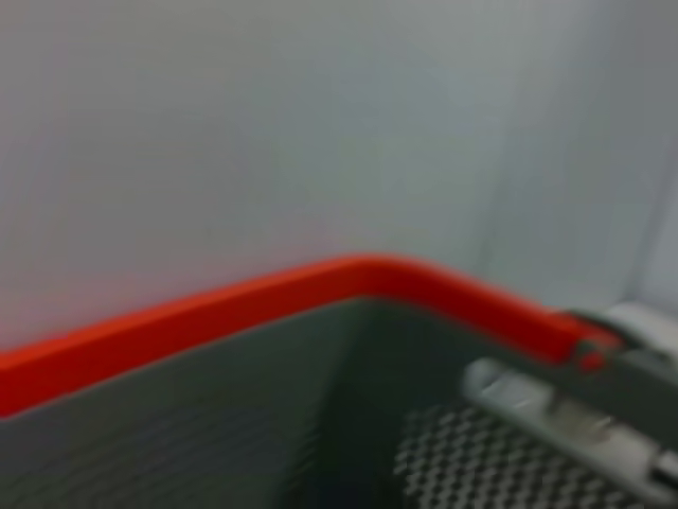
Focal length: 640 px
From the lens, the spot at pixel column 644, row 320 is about 77cm away.
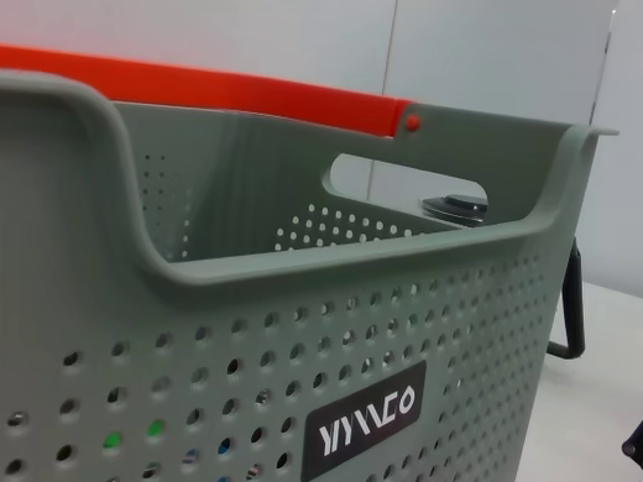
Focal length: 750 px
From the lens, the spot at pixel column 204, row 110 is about 46cm away.
